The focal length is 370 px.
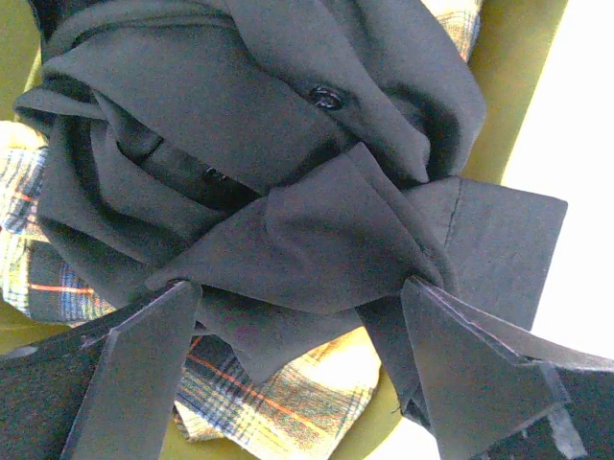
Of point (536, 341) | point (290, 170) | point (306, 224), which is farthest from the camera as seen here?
point (290, 170)

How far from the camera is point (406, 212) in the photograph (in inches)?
5.49

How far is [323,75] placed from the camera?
14.0 centimetres

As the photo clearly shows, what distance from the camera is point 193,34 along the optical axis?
6.27 inches

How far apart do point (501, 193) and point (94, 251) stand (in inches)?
7.47

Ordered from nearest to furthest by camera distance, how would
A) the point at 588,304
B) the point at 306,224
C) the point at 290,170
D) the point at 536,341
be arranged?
the point at 536,341 → the point at 306,224 → the point at 290,170 → the point at 588,304

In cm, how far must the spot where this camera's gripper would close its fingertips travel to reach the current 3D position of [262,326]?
2.5

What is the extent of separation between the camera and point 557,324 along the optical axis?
0.366 meters

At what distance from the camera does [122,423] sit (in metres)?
0.086

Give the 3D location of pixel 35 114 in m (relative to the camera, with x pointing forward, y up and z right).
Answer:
(0.174, 0.057, -0.129)

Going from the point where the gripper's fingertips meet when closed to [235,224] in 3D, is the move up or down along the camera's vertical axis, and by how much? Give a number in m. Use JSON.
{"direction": "up", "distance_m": 0.023}

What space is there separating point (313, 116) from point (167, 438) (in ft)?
0.550

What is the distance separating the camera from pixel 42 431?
6.3 centimetres

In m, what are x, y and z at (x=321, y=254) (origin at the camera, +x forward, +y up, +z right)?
(0.140, -0.007, 0.005)

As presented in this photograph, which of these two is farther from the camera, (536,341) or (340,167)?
(340,167)

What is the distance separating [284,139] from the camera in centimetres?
15.6

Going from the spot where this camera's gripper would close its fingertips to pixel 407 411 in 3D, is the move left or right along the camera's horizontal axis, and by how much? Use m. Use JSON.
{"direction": "right", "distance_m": 0.041}

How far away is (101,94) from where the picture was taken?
0.159 meters

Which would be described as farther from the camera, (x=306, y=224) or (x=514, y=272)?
(x=514, y=272)

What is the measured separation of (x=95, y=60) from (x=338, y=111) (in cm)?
10.6

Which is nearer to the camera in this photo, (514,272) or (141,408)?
(141,408)

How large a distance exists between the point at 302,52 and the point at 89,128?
109 millimetres

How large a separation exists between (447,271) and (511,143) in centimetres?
7.4

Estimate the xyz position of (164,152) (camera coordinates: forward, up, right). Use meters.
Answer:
(0.169, 0.038, -0.066)

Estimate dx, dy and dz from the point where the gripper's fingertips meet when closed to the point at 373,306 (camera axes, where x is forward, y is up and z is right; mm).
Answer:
(2, -10, 30)

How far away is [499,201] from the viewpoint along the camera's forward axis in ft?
0.558

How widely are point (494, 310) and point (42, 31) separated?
0.878 feet
